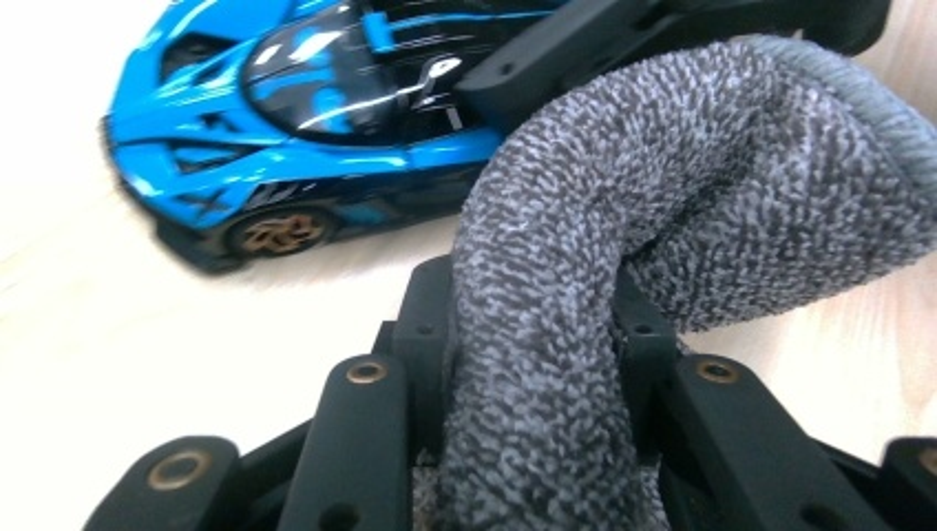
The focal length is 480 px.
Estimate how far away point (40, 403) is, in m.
0.098
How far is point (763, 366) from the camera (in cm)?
13.4
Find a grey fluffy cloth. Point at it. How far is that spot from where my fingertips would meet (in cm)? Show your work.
Where the fingertips would meet: at (509, 297), depth: about 11.4 cm
Grey fluffy cloth: at (686, 189), depth: about 8.1 cm
Forward = object depth - fingertip depth = 8.1 - 11.4 = -3.3 cm
Right of the fingertips: about 2.7 cm
Down from the fingertips: about -2.0 cm
Distance = sqrt(forward^2 + right^2 + down^2) = sqrt((-3.3)^2 + 2.7^2 + (-2.0)^2) = 4.7 cm
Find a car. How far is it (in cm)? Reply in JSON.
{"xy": [310, 122], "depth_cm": 10.7}
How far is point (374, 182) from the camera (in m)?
0.107
